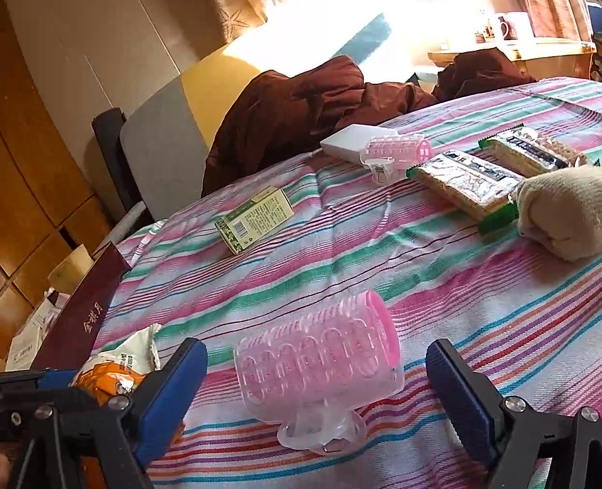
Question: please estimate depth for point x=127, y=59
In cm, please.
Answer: Roughly 103.2 cm from the viewpoint.

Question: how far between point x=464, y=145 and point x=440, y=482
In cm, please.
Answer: 29.1 cm or so.

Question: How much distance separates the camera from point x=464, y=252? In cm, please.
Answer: Maybe 15.4 cm.

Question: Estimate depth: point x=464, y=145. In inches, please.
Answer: About 10.2 in.

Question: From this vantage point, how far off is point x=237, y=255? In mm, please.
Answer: 282 mm from the camera.

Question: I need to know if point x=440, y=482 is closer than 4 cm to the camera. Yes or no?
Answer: No

